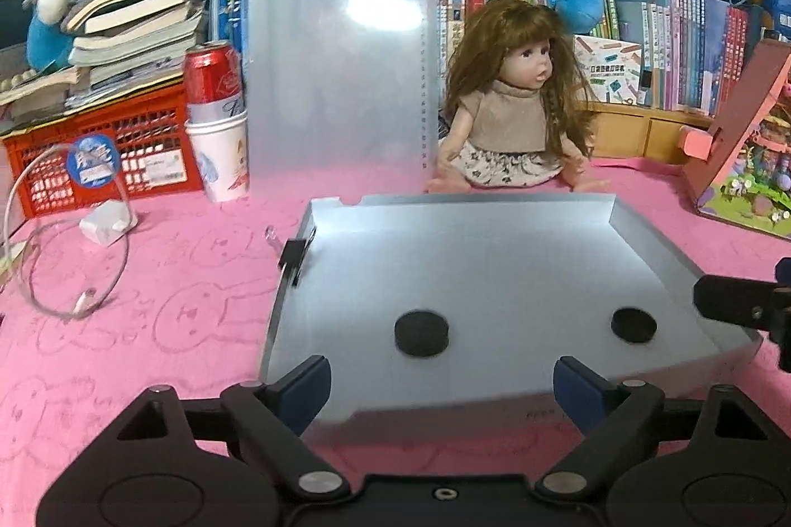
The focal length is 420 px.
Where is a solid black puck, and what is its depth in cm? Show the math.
Pixel: (420, 331)
Edges: (394, 334), (448, 334)
Span in pixels = 448 − 394 = 54 px
Physical span ≈ 3.3 cm
Depth = focal length × physical span ÷ span in pixels = 420 × 3.3 ÷ 54 = 25.7 cm
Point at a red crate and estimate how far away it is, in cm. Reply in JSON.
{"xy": [144, 124], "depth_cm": 41.3}
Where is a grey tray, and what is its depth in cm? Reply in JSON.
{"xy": [529, 278], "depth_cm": 32.1}
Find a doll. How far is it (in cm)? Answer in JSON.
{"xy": [513, 76], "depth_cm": 42.7}
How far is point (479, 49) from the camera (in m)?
0.410
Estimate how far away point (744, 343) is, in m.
0.210
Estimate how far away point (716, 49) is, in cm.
55.3
